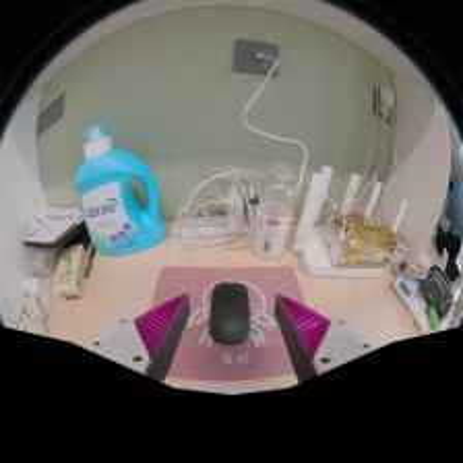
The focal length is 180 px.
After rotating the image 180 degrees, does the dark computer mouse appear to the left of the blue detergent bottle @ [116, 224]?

Yes.

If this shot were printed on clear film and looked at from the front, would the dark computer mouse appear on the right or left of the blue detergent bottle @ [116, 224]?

Right.

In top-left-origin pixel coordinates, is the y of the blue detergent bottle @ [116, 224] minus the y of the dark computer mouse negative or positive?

Negative.

